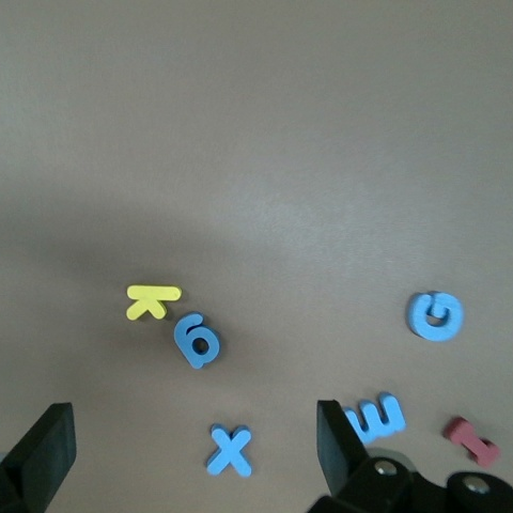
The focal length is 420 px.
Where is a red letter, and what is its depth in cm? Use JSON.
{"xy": [469, 440], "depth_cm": 26.4}
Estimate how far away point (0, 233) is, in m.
0.27
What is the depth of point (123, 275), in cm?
26.7
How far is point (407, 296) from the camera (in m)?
0.27
